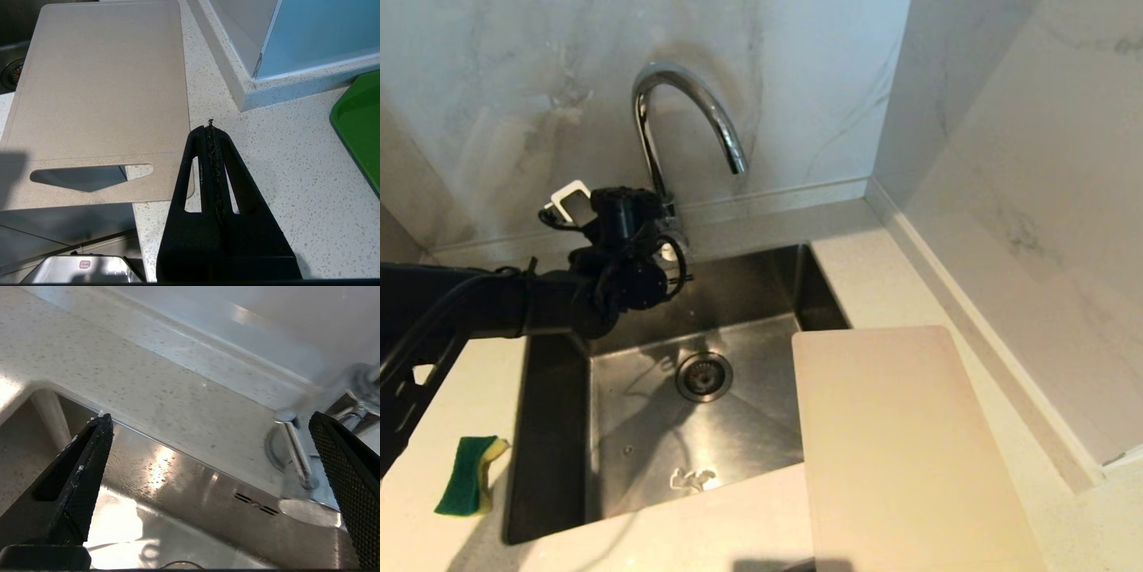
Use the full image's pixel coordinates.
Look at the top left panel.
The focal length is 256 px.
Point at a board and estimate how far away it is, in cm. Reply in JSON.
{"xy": [100, 99], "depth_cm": 34.8}
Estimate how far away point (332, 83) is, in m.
0.347
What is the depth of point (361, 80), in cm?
33.8
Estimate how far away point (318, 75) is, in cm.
32.8
